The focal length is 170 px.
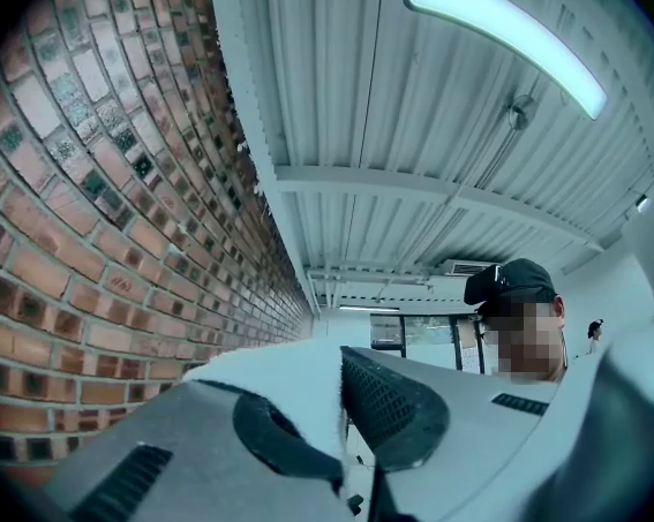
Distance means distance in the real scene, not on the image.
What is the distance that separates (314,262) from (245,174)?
1957 millimetres

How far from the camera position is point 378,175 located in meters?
1.20

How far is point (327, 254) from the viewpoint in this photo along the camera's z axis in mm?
2401

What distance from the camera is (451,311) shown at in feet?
13.21

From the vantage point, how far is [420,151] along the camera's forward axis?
1.05 meters

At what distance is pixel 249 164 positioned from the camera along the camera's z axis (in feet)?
2.48

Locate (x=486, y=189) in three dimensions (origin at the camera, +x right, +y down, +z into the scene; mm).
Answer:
(1428, -654, 1163)

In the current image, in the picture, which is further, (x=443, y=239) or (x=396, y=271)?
(x=396, y=271)

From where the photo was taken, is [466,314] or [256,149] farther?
[466,314]

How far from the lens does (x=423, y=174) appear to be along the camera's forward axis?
1202 mm

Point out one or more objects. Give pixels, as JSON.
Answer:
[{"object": "cloth", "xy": [294, 391]}]

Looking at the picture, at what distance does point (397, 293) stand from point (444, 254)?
69.62 inches

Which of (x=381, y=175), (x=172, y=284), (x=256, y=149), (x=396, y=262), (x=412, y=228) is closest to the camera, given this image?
(x=172, y=284)

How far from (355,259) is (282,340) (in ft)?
4.91

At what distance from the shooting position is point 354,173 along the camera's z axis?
1.21 m

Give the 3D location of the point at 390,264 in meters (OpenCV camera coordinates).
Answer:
(0.939, 0.050, 2.478)

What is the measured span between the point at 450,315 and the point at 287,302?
4.75m

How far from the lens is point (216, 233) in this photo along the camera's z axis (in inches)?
22.92
